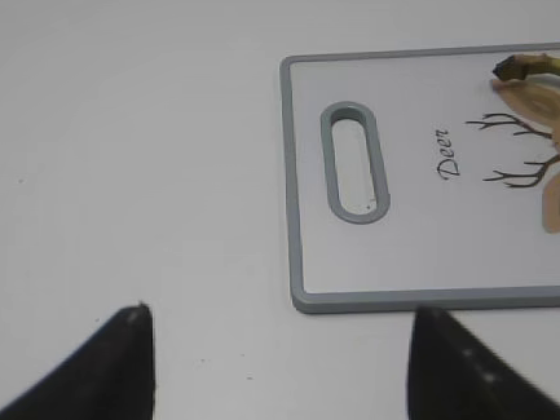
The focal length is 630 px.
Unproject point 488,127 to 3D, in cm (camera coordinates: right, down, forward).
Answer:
(14.8, -5.9, 45.3)

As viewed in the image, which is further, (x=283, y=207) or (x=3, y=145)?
(x=3, y=145)

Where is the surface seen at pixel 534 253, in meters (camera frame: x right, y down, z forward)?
(0.153, 0.026, 0.389)

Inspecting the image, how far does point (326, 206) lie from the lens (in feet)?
1.365

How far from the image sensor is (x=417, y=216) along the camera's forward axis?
0.408 metres

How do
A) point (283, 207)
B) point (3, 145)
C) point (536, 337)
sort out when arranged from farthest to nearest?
point (3, 145), point (283, 207), point (536, 337)

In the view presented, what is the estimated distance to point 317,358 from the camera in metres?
0.359

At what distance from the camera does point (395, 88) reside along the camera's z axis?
48.2cm

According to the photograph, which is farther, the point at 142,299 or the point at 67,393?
the point at 142,299

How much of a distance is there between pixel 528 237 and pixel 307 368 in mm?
160

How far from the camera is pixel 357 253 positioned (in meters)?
0.393

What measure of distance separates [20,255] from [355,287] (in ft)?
0.701

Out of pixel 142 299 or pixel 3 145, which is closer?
pixel 142 299

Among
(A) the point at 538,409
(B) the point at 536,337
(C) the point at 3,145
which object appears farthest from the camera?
(C) the point at 3,145

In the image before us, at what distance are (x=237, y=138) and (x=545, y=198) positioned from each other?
212mm

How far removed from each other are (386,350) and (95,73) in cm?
32.2

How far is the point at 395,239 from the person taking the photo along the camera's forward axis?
398 millimetres

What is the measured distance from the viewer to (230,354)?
36.1 centimetres

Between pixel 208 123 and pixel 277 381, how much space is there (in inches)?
8.14

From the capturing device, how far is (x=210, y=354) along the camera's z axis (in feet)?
1.187

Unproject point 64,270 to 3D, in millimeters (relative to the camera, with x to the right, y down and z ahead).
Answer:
(-135, 38, 399)

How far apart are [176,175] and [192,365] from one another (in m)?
0.142

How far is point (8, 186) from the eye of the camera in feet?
1.452
